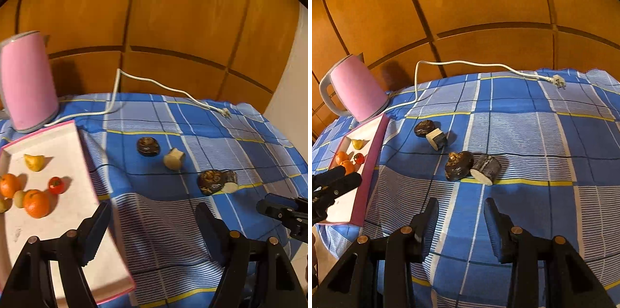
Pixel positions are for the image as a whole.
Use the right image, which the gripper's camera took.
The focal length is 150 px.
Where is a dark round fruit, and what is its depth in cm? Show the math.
Pixel: (424, 128)
Edges: (415, 134), (433, 121)
Size in pixels = sqrt((433 - 415)^2 + (134 - 121)^2) = 22 px
Actual size ≈ 4.4 cm
Distance = focal length * actual size / size in pixels = 150 * 4.4 / 22 = 30.0 cm
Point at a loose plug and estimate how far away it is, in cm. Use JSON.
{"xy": [558, 84], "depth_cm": 29.0}
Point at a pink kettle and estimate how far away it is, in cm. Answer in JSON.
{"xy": [358, 93], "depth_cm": 34.7}
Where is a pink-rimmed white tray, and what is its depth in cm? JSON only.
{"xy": [367, 186], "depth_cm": 23.7}
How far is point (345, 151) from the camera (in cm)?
36.4
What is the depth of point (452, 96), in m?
0.363
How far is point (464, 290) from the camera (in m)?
0.120
